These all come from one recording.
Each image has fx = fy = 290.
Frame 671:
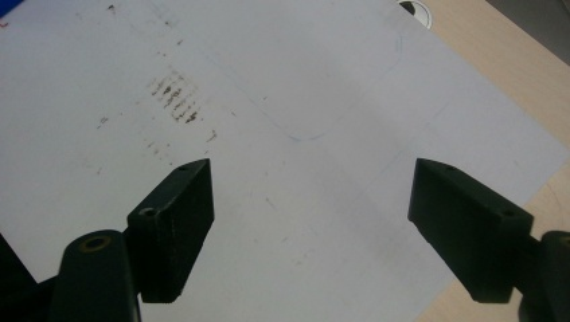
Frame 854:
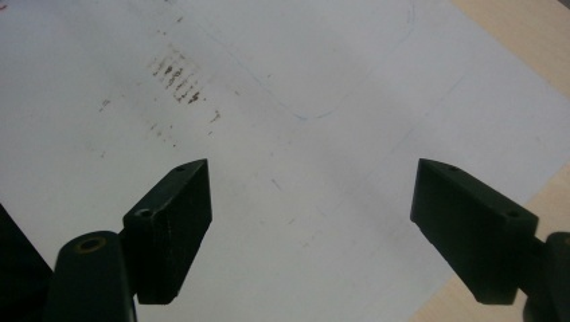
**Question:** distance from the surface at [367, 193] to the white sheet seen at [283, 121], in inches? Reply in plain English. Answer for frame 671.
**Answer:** 4.7 in or so.

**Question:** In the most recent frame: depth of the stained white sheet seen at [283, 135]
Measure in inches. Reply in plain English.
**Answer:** Maybe 12.0 in.

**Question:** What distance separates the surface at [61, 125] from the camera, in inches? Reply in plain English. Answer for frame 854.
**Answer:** I'd say 13.0 in.

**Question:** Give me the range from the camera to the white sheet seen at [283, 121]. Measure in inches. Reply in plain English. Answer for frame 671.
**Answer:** The camera is 12.7 in from the white sheet seen at [283, 121].

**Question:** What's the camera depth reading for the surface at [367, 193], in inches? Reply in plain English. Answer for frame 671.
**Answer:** 12.0 in from the camera.

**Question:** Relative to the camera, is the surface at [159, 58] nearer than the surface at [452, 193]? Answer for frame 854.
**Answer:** no

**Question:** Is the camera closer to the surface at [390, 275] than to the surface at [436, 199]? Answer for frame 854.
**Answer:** no

